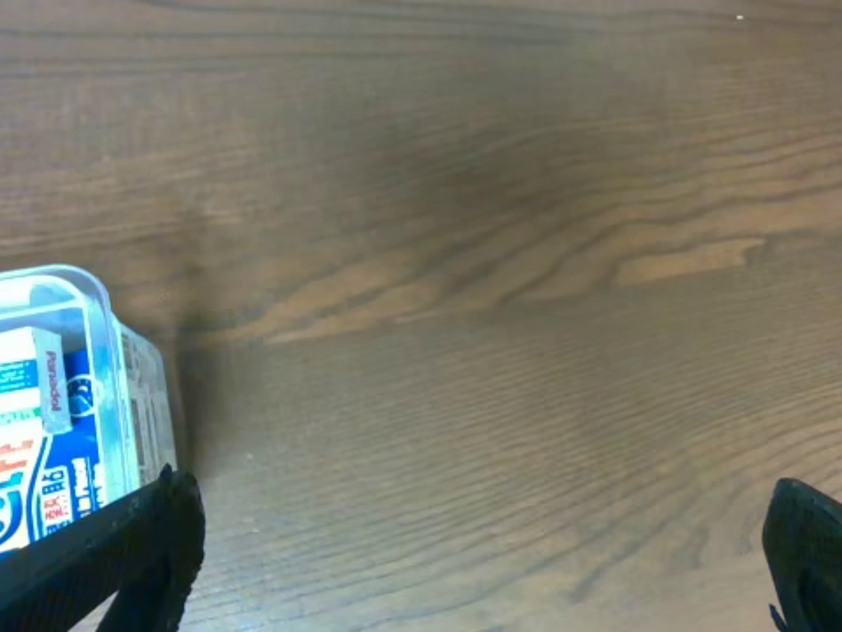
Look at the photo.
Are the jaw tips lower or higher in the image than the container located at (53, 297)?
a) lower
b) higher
a

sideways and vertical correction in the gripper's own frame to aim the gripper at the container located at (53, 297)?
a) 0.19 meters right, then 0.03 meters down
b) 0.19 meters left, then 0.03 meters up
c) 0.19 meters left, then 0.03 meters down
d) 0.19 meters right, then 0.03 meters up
c

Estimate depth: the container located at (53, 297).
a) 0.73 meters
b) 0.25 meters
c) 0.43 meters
b

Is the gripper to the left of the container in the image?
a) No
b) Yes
a

